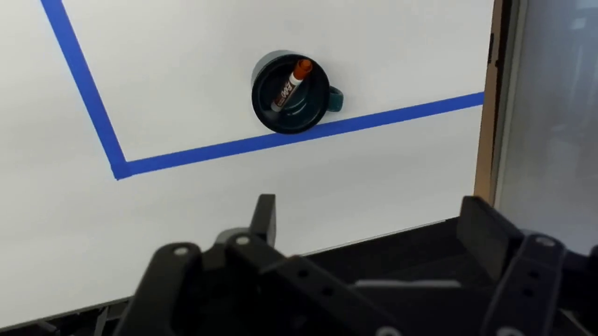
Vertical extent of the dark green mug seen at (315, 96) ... 99 millimetres
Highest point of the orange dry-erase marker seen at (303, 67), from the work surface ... 112 millimetres
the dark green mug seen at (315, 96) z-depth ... 466 millimetres
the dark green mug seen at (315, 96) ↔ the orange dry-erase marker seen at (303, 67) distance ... 60 millimetres
